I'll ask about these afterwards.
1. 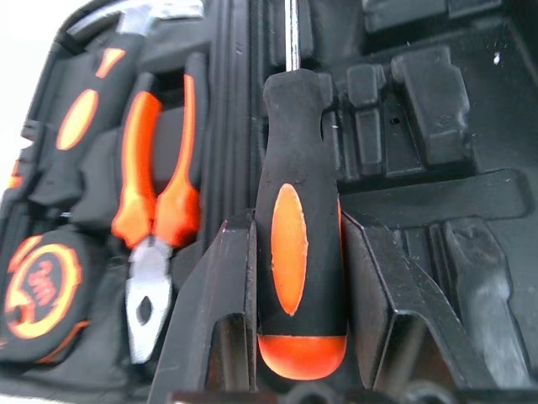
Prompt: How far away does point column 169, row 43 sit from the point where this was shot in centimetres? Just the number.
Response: 18.8

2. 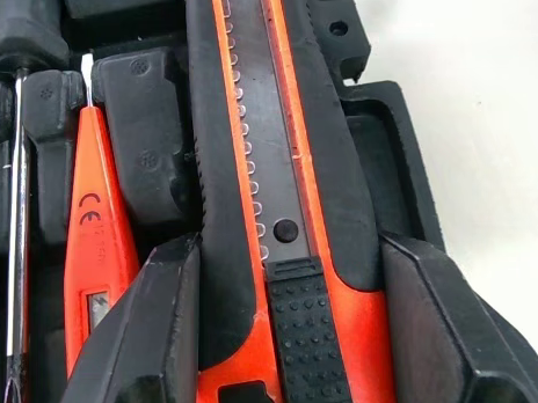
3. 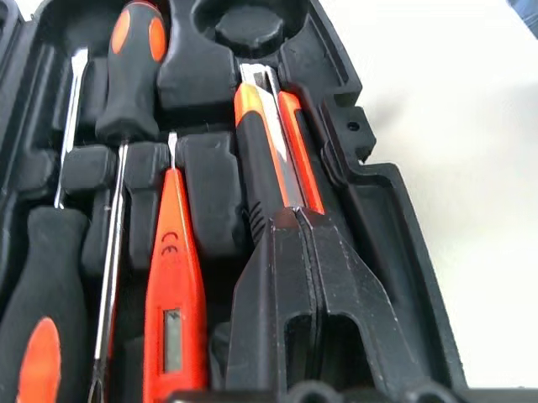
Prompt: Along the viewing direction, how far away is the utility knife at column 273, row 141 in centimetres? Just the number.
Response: 12.5

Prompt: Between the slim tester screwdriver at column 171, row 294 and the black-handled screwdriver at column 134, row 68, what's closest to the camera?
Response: slim tester screwdriver

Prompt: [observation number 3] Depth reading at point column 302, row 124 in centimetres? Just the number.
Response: 13.7

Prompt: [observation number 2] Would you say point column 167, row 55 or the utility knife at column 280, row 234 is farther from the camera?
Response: point column 167, row 55

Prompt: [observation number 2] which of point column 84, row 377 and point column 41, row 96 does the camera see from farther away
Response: point column 41, row 96

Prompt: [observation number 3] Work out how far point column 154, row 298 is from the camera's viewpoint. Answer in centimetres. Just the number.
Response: 9.9

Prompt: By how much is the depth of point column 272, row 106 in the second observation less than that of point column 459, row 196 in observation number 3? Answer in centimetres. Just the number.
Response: 2.9

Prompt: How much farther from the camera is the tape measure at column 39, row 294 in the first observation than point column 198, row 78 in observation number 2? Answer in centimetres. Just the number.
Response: 3.5

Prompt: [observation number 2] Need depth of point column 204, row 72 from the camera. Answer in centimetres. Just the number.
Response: 11.9

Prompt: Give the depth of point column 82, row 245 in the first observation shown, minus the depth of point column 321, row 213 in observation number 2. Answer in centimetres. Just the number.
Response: 5.4

